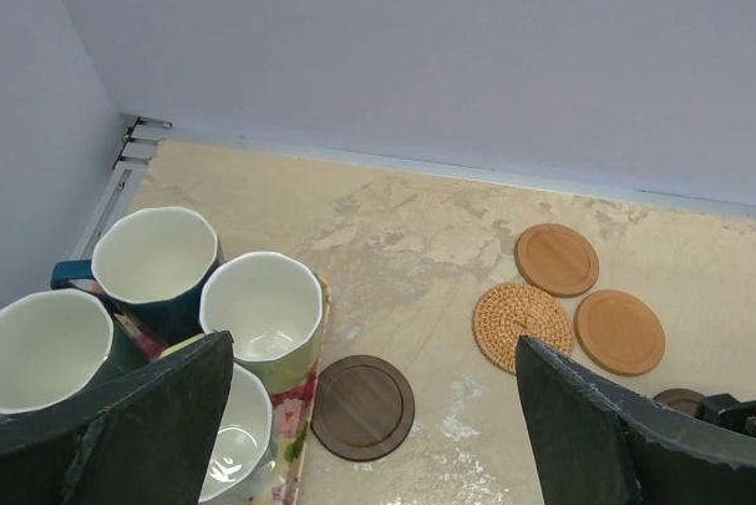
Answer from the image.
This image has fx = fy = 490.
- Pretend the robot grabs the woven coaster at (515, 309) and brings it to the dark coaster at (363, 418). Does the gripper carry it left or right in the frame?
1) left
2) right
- 1
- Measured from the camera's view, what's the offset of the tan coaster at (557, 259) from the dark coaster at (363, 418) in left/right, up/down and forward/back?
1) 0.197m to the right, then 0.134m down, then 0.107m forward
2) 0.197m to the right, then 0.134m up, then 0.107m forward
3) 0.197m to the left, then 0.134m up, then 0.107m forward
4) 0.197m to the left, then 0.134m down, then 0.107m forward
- 2
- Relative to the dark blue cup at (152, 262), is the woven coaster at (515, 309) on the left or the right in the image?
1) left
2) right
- 2
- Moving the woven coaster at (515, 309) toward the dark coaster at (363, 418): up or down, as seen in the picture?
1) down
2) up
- 1
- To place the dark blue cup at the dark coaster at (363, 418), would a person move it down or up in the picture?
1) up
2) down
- 2
